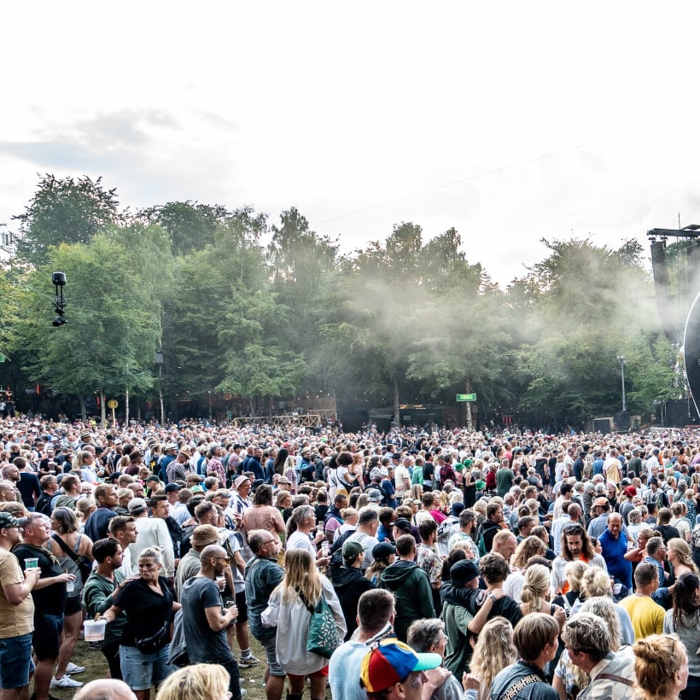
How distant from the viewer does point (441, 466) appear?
13.6 m

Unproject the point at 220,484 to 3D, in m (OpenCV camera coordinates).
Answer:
(-1.93, 2.01, 11.26)

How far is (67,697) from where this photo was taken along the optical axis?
6.17m

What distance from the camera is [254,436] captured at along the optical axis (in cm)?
2717

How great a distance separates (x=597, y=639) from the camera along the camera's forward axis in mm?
3303

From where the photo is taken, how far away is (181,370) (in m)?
51.5

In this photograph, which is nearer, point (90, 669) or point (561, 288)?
point (90, 669)

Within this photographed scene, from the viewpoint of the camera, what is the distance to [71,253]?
144ft

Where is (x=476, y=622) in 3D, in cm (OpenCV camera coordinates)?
(78, 168, 461)

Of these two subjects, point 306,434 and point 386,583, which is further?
point 306,434

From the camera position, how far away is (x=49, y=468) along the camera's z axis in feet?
41.0

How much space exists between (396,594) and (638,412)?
4801 cm

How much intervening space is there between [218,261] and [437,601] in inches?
1900

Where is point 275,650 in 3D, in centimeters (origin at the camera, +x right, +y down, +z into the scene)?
(-57, 227, 560)

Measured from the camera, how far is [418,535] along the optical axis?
293 inches

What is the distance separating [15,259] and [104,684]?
208ft

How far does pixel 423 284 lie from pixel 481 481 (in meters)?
42.0

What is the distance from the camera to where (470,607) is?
5.00m

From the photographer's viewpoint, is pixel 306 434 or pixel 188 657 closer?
pixel 188 657

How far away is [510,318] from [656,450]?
32.9 metres

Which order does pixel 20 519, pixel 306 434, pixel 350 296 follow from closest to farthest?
pixel 20 519
pixel 306 434
pixel 350 296

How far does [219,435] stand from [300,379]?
2162 cm

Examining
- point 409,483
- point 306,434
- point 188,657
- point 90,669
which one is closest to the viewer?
point 188,657
